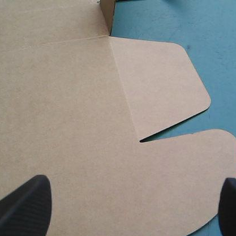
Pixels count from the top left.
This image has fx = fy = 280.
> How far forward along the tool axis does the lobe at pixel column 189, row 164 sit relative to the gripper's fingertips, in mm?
Roughly 145 mm
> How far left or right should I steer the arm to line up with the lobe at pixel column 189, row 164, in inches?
Right 2.2 in
